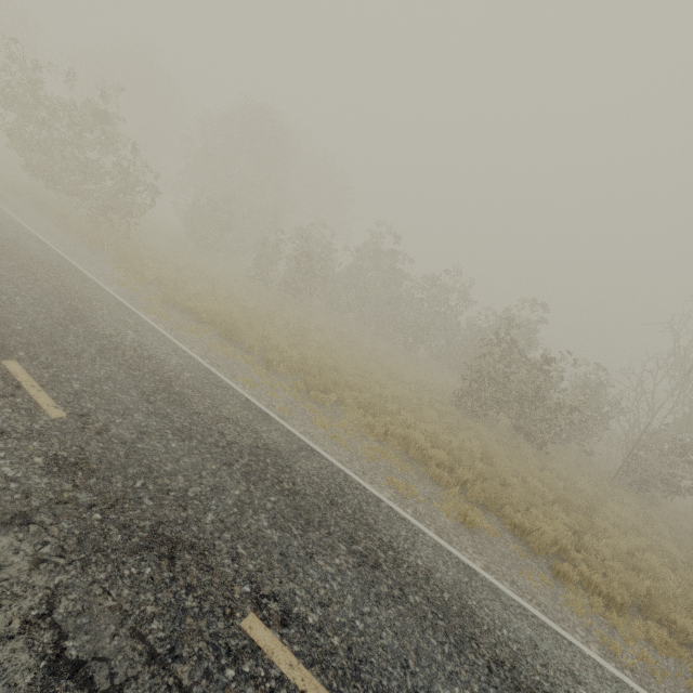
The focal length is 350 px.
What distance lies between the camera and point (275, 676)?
2.99 m

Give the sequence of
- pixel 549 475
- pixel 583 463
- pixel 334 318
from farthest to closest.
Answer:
1. pixel 334 318
2. pixel 583 463
3. pixel 549 475

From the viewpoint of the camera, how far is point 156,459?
15.3 ft

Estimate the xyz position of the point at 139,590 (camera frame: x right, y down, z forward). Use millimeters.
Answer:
(-1868, 2199, 3121)

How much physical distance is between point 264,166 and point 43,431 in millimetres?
28124

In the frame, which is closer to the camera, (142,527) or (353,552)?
(142,527)

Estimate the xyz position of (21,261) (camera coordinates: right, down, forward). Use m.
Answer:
(-8.14, -2.13, 8.67)

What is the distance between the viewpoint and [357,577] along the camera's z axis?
440 cm

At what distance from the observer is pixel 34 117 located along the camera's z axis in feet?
43.0

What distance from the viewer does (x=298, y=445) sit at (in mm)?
6824

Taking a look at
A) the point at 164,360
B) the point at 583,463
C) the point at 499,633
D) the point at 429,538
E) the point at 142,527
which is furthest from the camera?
the point at 583,463

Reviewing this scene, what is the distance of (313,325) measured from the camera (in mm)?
18594

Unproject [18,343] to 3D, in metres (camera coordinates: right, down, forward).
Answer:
(-5.26, -0.04, 5.57)

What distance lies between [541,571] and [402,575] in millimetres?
4146

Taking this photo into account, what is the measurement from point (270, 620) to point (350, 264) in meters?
22.4

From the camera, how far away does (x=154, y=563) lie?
3.39 meters

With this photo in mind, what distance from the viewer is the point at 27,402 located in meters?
4.53

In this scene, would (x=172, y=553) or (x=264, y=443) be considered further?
(x=264, y=443)

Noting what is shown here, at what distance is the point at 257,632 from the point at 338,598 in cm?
108

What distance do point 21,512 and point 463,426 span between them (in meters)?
13.1

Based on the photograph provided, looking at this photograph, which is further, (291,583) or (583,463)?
(583,463)

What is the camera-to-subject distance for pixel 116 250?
1480 centimetres
